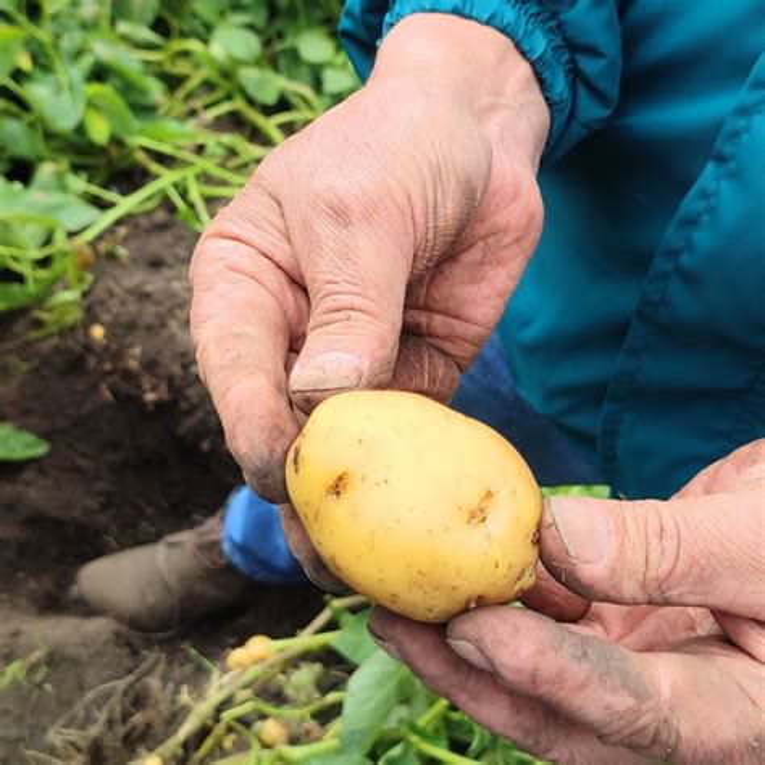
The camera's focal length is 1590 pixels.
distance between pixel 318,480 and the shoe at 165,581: 0.62 meters
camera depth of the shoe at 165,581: 1.59 meters
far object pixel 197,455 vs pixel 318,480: Pixel 197,455
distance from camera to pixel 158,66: 2.06 meters
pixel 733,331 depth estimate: 1.18 meters
